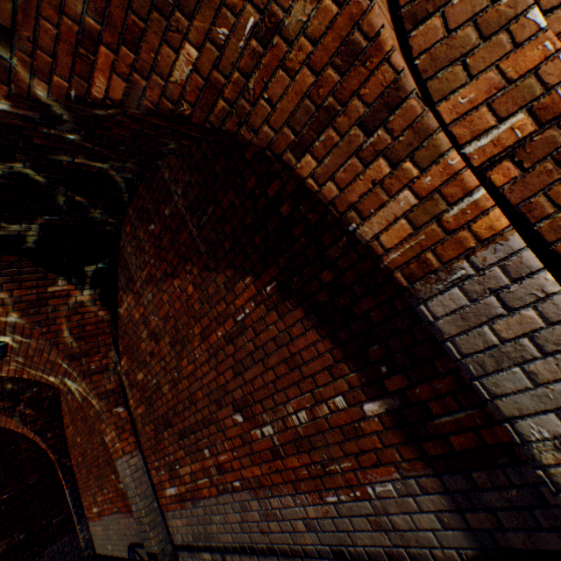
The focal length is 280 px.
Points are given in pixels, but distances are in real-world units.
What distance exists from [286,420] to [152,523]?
324 centimetres

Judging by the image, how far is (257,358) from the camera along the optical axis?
7.54ft

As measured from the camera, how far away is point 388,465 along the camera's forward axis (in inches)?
66.1

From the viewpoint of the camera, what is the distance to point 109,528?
220 inches

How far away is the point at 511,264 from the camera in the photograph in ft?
3.46

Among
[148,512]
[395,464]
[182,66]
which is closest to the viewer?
[182,66]

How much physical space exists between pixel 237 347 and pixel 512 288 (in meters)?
1.94

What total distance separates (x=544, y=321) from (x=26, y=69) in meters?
2.80

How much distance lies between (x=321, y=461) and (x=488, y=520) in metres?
0.97

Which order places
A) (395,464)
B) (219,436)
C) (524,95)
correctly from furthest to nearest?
(219,436) → (395,464) → (524,95)

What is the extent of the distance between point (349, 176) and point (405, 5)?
749 mm

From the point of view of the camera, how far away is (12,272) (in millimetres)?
3166

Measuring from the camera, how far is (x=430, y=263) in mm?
1219

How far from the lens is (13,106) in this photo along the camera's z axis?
1.77m

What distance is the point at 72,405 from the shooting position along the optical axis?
6.32 metres

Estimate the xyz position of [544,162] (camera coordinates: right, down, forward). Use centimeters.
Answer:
(98, -44, 104)

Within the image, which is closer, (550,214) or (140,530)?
(550,214)

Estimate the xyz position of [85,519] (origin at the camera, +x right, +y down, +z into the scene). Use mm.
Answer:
(-4587, 5618, 6598)

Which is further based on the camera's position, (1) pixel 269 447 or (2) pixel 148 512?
(2) pixel 148 512

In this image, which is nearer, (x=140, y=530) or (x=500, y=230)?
(x=500, y=230)

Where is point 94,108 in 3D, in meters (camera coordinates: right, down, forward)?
(-1.19, -1.10, 1.79)

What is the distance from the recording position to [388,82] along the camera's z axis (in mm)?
1173

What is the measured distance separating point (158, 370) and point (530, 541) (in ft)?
11.2
